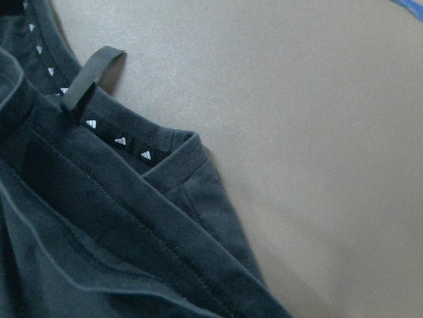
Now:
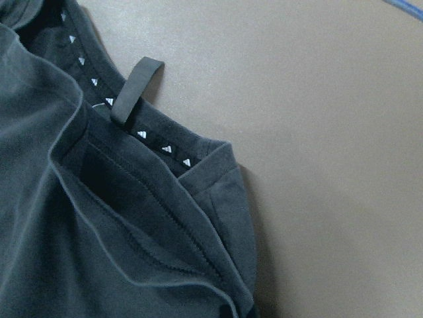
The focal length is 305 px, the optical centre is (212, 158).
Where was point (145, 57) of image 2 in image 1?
[106, 46]
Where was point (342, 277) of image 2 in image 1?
[317, 292]
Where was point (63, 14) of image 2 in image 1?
[25, 2]
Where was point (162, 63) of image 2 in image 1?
[124, 51]
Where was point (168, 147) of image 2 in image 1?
[122, 138]
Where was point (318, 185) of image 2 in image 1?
[291, 184]
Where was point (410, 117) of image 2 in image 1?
[393, 109]
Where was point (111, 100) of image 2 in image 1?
[66, 90]
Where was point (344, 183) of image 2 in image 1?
[319, 182]
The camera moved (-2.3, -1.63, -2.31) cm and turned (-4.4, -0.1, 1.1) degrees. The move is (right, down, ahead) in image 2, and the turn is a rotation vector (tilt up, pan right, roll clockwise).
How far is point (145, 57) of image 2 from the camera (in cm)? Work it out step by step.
In image 1: (106, 46)
Lens distortion: small
Without the rotation = (106, 46) rotated by (4.4, 0.1, -1.1) degrees = (101, 21)
Parallax in x = 101 − 145 = -44 px
Pixels from centre = 101 − 212 = -111 px
Depth = (focal length × move right − pixels from centre × move ahead) ÷ parallax = (305 × (-2.3) − (-111) × (-2.31)) ÷ (-44) = (-701.5 − 256.41) ÷ (-44) = -957.91 ÷ (-44) = 21.8 cm
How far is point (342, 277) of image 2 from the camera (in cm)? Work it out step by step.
In image 1: (317, 292)
Lens distortion: small
Without the rotation = (317, 292) rotated by (4.4, 0.1, -1.1) degrees = (317, 263)
Parallax in x = 317 − 342 = -25 px
Pixels from centre = 317 − 212 = 105 px
Depth = (focal length × move right − pixels from centre × move ahead) ÷ parallax = (305 × (-2.3) − 105 × (-2.31)) ÷ (-25) = (-701.5 − (-242.55)) ÷ (-25) = -458.95 ÷ (-25) = 18.4 cm
